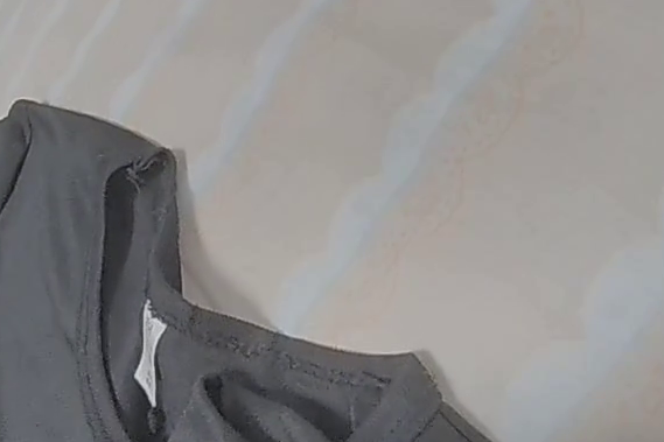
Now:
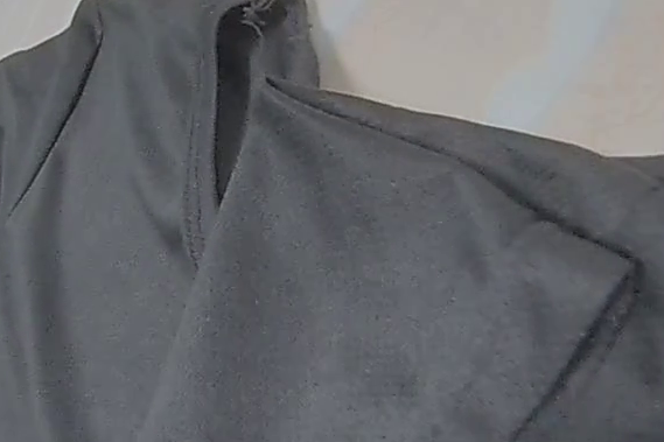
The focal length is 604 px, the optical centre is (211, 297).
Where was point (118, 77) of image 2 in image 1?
[41, 187]
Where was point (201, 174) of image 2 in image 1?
[90, 306]
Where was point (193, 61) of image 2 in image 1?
[90, 201]
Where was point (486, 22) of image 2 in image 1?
[289, 218]
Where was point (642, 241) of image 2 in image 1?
[341, 420]
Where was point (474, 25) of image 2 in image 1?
[281, 218]
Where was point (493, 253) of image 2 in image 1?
[252, 415]
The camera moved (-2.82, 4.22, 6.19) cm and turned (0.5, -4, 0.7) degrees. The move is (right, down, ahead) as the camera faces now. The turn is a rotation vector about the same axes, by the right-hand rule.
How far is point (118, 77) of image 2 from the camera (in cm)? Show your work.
In image 1: (41, 187)
Lens distortion: too large to triangulate
Depth by eye ~ 25.7 cm
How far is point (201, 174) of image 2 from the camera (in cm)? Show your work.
In image 1: (90, 306)
Lens distortion: small
Without the rotation = (90, 306) rotated by (-0.5, 4, -0.7) degrees = (133, 312)
Shift in y = 312 - 174 = 138 px
Pixels from centre = 312 - 297 = 15 px
Depth = (focal length * move down - pixels from centre * move ahead) / shift = (604 * 4.22 - 15 * 6.19) / 138 = (2548.88 - 92.85) / 138 = 2456.03 / 138 = 17.8 cm
